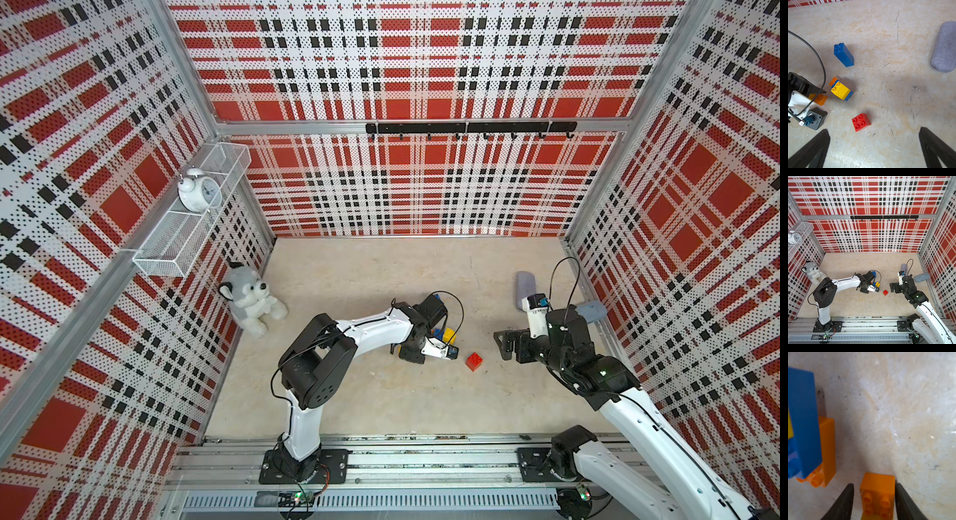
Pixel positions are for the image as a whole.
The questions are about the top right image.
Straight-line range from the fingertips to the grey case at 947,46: 29.5 cm.
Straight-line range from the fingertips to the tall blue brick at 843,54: 25.9 cm.
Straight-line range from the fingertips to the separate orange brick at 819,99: 27.4 cm.
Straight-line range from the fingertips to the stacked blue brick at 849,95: 20.5 cm.
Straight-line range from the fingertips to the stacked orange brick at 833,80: 27.1 cm.
